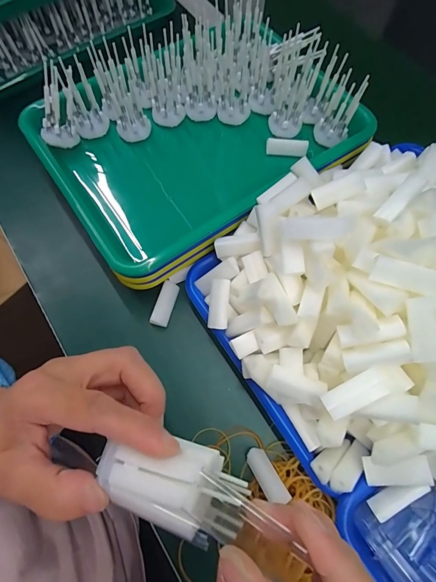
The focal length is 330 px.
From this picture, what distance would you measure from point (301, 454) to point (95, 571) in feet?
0.69

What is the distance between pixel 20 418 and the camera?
17.0cm

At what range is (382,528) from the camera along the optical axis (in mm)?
266

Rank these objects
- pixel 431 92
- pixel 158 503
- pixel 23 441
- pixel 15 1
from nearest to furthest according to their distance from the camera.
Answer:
pixel 158 503 → pixel 23 441 → pixel 15 1 → pixel 431 92

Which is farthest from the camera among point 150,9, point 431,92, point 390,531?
point 431,92

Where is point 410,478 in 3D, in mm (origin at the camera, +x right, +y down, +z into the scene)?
(143, 140, 248)

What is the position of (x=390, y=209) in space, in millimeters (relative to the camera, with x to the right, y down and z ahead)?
(141, -66, 271)

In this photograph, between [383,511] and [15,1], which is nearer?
[383,511]

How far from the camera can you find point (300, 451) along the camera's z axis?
277 mm

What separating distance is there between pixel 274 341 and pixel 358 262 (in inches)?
3.62

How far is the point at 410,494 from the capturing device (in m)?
0.25

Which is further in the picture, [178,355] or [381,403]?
[178,355]

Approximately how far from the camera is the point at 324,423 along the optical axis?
257 mm

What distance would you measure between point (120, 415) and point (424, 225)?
255mm

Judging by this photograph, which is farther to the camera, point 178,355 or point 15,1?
point 15,1

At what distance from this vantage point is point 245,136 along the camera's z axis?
408 mm

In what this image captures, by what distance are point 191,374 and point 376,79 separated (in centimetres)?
154.3

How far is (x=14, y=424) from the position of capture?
174 mm

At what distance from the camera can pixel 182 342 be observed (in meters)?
0.34

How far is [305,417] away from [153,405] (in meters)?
0.15

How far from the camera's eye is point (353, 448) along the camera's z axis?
0.28 m

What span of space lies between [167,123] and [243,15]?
0.16 m

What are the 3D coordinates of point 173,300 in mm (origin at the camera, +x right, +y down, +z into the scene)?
(-47, 10, 350)
